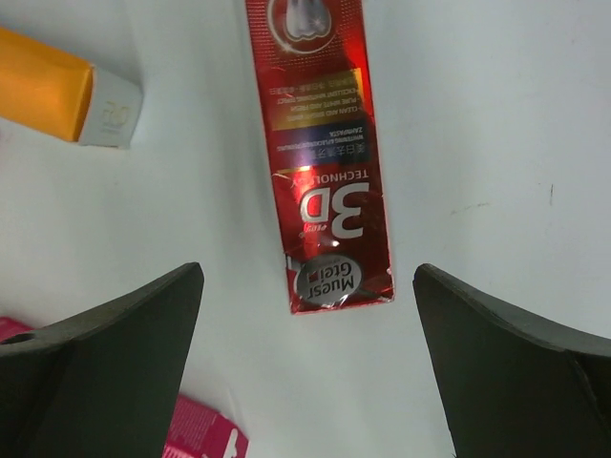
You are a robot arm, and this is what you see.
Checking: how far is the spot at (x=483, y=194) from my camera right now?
8.9 inches
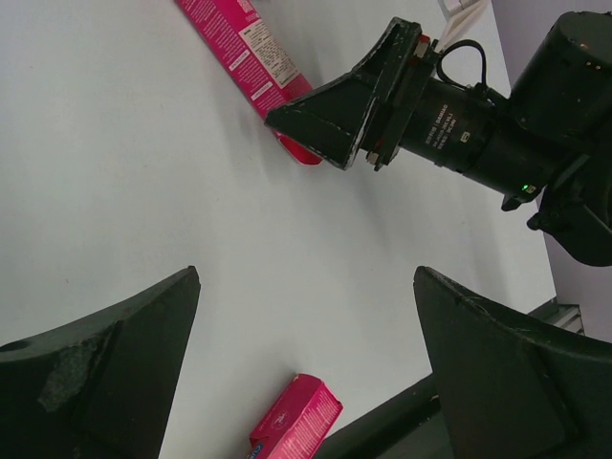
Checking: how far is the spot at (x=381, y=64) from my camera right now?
9.7 inches
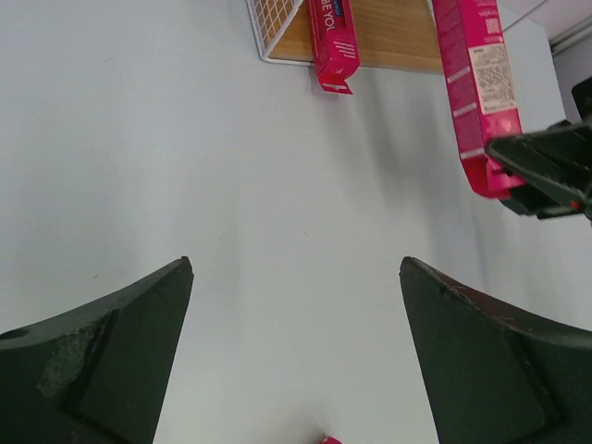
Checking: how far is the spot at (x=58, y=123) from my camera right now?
11.3 inches
